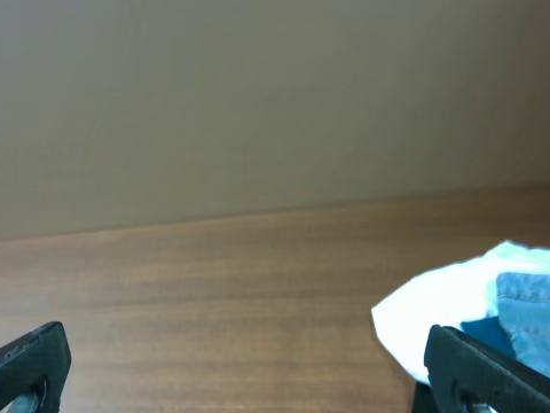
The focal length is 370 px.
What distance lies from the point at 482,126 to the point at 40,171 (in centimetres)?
73.4

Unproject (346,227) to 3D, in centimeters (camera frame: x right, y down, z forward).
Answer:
(10.7, 3.2, 56.7)

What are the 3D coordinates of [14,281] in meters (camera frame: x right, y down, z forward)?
(-0.414, 0.119, 0.564)

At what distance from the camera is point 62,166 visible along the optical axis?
63.4 centimetres

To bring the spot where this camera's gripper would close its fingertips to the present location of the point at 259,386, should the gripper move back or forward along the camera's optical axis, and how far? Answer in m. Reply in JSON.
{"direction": "forward", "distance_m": 0.237}

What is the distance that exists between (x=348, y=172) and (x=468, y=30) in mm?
250

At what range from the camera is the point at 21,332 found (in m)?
0.446

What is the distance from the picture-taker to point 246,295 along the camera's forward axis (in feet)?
1.486

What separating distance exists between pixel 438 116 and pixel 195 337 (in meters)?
0.457

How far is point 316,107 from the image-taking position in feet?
1.848

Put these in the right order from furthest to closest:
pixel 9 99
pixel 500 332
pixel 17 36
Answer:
pixel 9 99 → pixel 17 36 → pixel 500 332

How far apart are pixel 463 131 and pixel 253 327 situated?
1.395ft

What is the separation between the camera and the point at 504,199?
57.3cm

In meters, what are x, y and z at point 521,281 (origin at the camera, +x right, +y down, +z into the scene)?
(0.242, 0.074, 0.375)

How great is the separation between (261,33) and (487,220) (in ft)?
1.335

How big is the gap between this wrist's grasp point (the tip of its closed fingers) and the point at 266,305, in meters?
0.345

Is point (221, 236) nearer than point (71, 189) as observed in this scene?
Yes

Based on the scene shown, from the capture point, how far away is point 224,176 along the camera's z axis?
0.626m

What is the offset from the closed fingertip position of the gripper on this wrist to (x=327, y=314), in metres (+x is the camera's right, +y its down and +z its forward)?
(0.061, 0.082, 0.309)

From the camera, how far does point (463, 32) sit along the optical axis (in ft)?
1.662

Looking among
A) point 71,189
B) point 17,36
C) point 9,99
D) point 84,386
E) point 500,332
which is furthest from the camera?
point 71,189

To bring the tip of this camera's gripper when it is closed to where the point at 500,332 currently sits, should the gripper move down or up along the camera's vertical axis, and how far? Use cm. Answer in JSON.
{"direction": "down", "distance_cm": 7.5}

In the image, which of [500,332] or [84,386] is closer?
[500,332]

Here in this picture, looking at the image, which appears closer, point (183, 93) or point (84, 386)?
point (84, 386)

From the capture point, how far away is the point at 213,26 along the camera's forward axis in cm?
51.5

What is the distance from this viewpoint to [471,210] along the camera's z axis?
55.5 centimetres

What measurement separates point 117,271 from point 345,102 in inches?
16.71
